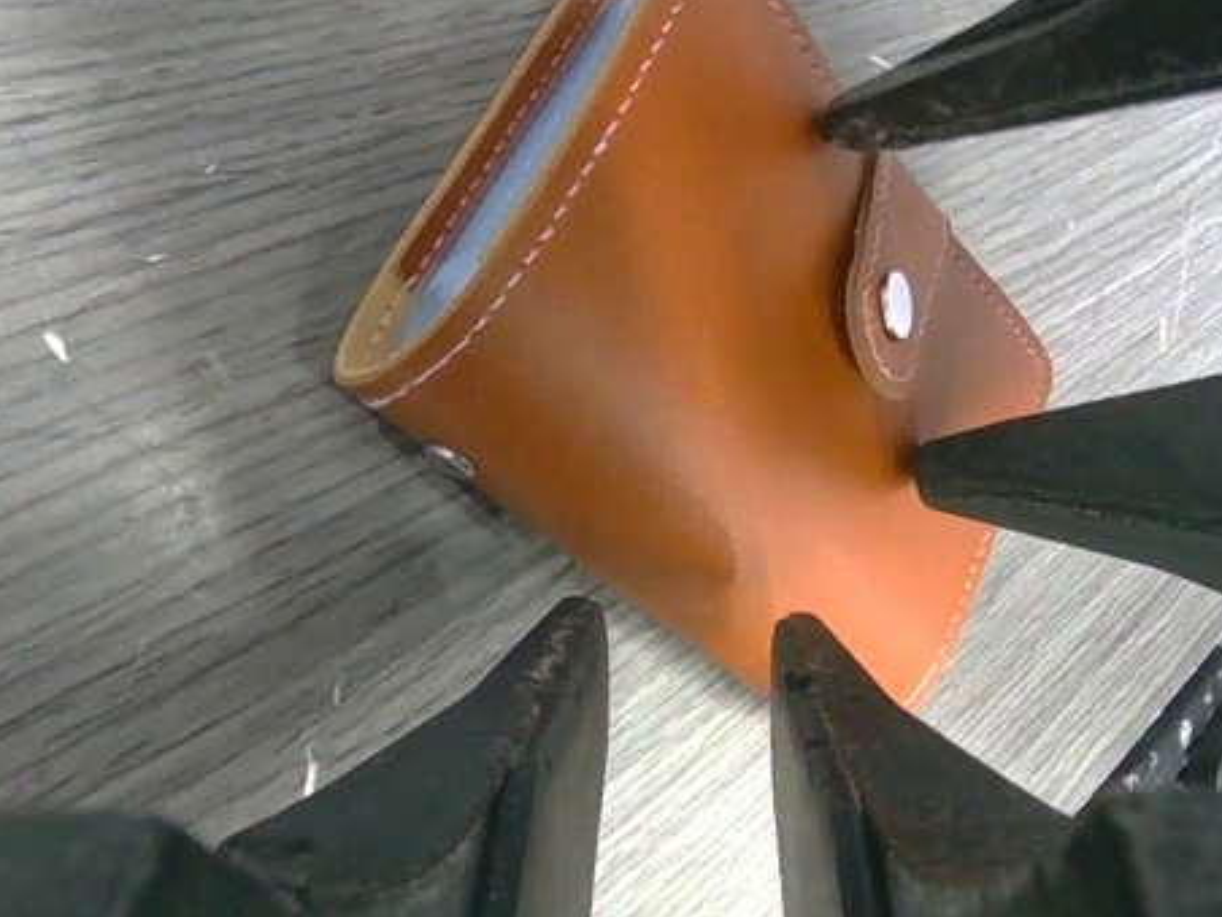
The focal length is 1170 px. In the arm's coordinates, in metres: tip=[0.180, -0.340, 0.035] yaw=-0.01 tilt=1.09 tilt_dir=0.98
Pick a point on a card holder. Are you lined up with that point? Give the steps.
Card holder: at (682, 315)
Spot straight below the gripper: (633, 629)
Error right in the picture ~ -0.006 m, ignoring height (the point only appears right of the landing spot because of the viewpoint)
Error up in the picture ~ 0.040 m
Picture right, in the arm's axes = (cos(yaw), sin(yaw)) = (cos(-0.01), sin(-0.01)) = (1.000, -0.010)
Picture up, in the arm's axes = (-sin(yaw), cos(yaw)) = (0.010, 1.000)
Move = error right * picture right + error up * picture up = -0.006 * (1.000, -0.010) + 0.040 * (0.010, 1.000) = (-0.006, 0.040) m
Target = tip + move = (0.180, -0.340) + (-0.006, 0.040) = (0.174, -0.300) m
Distance to move = sqrt((-0.006)**2 + 0.040**2) = 0.040 m
Lined up (within 0.02 m)? 0.040 >= 0.02, so no
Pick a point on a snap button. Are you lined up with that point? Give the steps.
Snap button: at (898, 312)
Spot straight below the gripper: (633, 629)
Error right in the picture ~ 0.029 m
Error up in the picture ~ 0.042 m
Picture right, in the arm's axes = (cos(yaw), sin(yaw)) = (cos(-0.01), sin(-0.01)) = (1.000, -0.010)
Picture up, in the arm's axes = (-sin(yaw), cos(yaw)) = (0.010, 1.000)
Move = error right * picture right + error up * picture up = 0.029 * (1.000, -0.010) + 0.042 * (0.010, 1.000) = (0.029, 0.042) m
Target = tip + move = (0.180, -0.340) + (0.029, 0.042) = (0.209, -0.298) m
Distance to move = sqrt(0.029**2 + 0.042**2) = 0.051 m
Lined up (within 0.02 m)? 0.051 >= 0.02, so no
